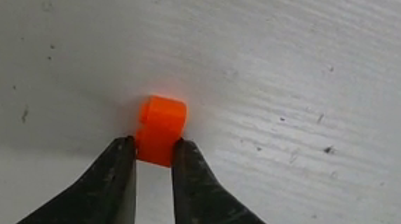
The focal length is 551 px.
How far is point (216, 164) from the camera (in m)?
0.156
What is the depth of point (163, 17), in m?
0.136
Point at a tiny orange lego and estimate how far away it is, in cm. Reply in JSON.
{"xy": [165, 118], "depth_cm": 14.4}
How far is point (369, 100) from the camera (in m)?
0.150
